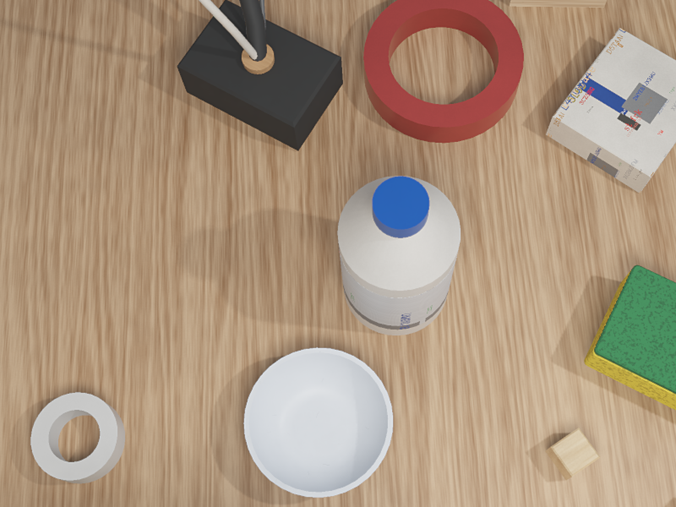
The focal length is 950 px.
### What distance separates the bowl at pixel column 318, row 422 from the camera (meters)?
The camera is separated from the bowl at pixel column 318, row 422 by 0.598 meters.

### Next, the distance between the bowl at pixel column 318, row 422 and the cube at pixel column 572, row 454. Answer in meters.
The segment joining the bowl at pixel column 318, row 422 and the cube at pixel column 572, row 454 has a length of 0.155 meters.

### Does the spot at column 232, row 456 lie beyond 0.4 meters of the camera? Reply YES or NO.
YES

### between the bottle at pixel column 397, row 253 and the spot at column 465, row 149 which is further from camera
Between the bottle at pixel column 397, row 253 and the spot at column 465, row 149, the greater distance from the camera belongs to the spot at column 465, row 149.

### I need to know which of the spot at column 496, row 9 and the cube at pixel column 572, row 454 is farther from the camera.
Of the spot at column 496, row 9 and the cube at pixel column 572, row 454, the one farther from the camera is the spot at column 496, row 9.

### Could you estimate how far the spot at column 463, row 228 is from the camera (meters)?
The distance from the camera to the spot at column 463, row 228 is 0.642 meters.

